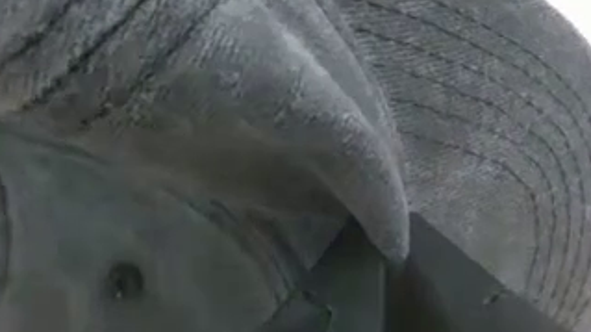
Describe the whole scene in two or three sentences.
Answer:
A grey cap with a soft, folded crown and a curved, stitched brim fills most of the view. Dark, angular parts that look like the gripper sit at the bottom, partly covered by the fabric. A small patch of bright white background shows in the top right corner.
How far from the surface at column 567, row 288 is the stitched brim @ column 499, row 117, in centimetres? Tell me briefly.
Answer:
They're about 4.6 cm apart.
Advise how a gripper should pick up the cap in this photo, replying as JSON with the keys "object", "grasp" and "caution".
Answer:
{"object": "grey fabric cap", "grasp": "pinch the edge of the stitched brim, which is firmer than the folded cloth", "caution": "close gently, as the soft fabric can crumple or slip"}
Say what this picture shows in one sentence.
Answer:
It is a close-up of a worn-looking grey fabric cap with rows of stitching on its brim, pressed up near dark gripper parts.
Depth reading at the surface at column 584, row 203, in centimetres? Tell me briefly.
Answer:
Around 12.6 cm.
